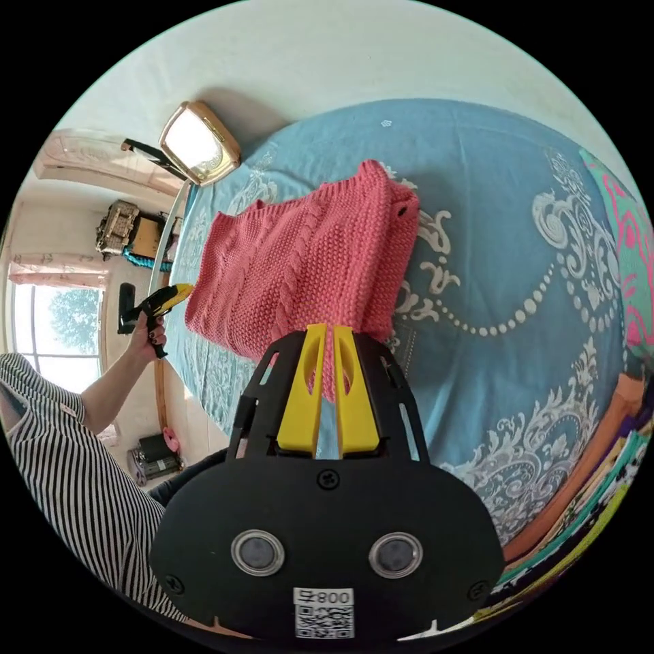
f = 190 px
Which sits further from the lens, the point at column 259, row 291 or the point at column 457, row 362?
the point at column 259, row 291
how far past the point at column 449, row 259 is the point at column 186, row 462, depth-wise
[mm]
1966 millimetres
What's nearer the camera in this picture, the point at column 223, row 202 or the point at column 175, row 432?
the point at column 223, row 202
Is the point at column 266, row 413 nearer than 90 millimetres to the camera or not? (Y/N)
Y
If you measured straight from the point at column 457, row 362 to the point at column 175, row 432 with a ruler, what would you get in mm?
3818 millimetres
